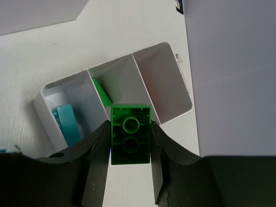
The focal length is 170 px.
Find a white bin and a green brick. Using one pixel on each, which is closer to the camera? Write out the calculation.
White bin: at (161, 81), depth ≈ 23.9 cm
Green brick: at (131, 134), depth ≈ 13.4 cm
Depths: 13.4 < 23.9
Closer to the camera: green brick
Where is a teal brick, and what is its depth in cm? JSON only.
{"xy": [67, 122], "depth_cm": 21.3}
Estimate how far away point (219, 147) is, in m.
0.400
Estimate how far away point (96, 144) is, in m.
0.094
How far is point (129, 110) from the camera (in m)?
0.131
